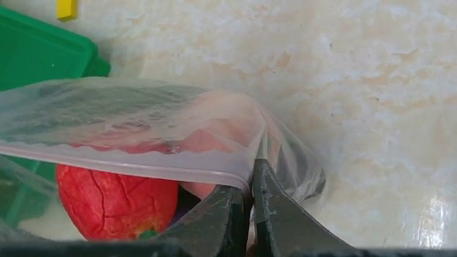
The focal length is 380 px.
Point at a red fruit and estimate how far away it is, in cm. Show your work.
Location: (119, 206)
Edge pixels: (60, 200), (174, 216)
Apparent size = √((174 − 60)² + (216 − 200)²) = 115 px
Real size ≈ 5.9 cm
Distance from the camera = focal length × real size / apparent size = 380 × 5.9 / 115 = 19.5 cm
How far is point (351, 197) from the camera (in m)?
0.410
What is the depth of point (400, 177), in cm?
40.3
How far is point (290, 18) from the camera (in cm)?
46.9
